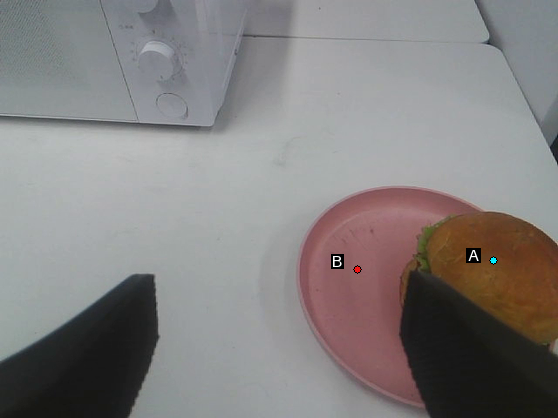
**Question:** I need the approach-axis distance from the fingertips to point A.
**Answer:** Approximately 157 millimetres.

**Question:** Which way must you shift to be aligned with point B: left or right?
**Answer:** Hmm, right.

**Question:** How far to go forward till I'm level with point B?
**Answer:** Approx. 253 millimetres.

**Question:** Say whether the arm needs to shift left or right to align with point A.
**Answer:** Pretty sure it's right.

